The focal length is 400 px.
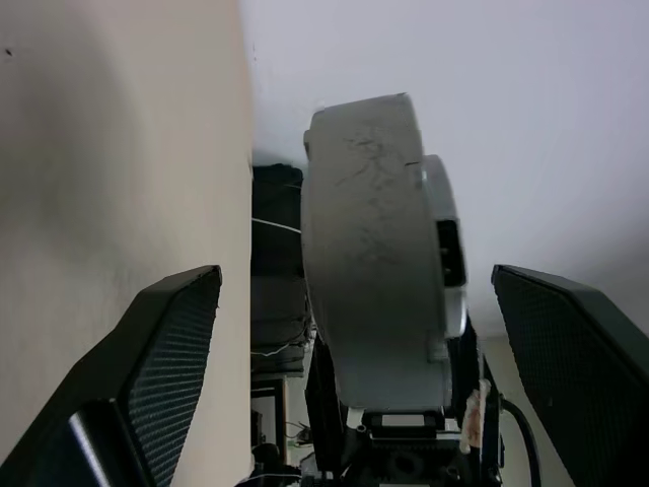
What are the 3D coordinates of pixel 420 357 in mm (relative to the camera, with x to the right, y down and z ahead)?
(22, 26, 91)

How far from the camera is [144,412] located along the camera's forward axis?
63 mm

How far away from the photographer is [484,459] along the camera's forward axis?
0.136 m

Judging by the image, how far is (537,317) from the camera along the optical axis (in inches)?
3.23

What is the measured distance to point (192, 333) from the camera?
0.084 m

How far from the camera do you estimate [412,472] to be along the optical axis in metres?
0.155

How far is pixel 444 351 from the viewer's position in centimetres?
9.1

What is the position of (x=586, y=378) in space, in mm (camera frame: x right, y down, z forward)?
(45, 23, 67)

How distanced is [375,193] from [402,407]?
0.187 feet

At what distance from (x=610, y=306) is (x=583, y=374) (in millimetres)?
13

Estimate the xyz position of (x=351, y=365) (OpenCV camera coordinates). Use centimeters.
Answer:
(0.6, 2.9, 9.4)

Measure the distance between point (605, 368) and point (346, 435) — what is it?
119 mm

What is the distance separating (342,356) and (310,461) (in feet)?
0.320

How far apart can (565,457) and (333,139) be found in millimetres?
82

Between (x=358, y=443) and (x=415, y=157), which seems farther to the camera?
(x=358, y=443)

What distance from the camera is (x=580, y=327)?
69mm

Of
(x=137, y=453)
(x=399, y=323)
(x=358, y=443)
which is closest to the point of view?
(x=137, y=453)

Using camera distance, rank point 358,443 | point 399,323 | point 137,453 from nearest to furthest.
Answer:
point 137,453 < point 399,323 < point 358,443

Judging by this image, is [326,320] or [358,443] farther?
[358,443]

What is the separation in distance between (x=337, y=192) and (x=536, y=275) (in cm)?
4.7

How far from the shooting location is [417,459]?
0.510ft

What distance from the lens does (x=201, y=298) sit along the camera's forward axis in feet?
0.299

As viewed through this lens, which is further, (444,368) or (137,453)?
(444,368)
